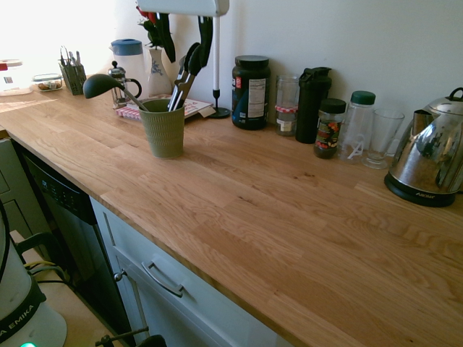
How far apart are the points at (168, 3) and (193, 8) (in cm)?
5.8
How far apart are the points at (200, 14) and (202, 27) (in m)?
0.03
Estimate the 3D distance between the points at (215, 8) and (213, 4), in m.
0.008
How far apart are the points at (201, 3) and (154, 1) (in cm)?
11.2
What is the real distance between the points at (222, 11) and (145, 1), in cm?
17.6
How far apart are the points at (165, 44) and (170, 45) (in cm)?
1.0
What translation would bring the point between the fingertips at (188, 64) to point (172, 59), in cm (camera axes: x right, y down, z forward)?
-3.6, -1.5, 1.0
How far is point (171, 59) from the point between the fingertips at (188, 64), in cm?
4.1
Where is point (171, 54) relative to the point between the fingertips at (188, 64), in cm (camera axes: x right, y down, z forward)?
-3.8, -2.2, 0.2
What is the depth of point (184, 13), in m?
0.54
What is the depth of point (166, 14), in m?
0.57
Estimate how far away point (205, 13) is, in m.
0.52
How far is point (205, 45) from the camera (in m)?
0.56
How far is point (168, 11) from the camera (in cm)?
55.3
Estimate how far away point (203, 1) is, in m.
0.50
